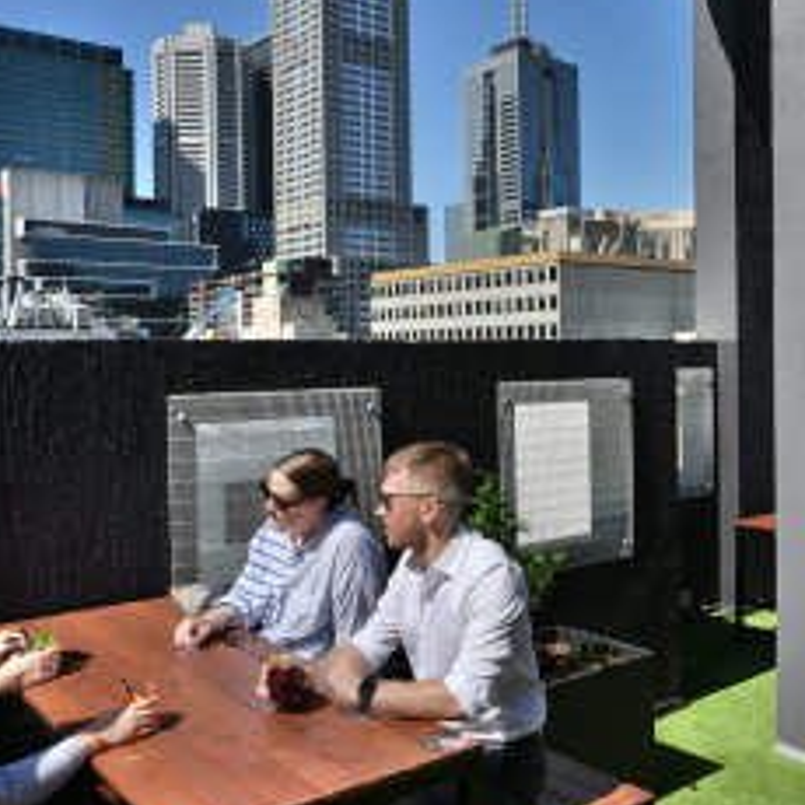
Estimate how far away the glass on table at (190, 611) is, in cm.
311.1
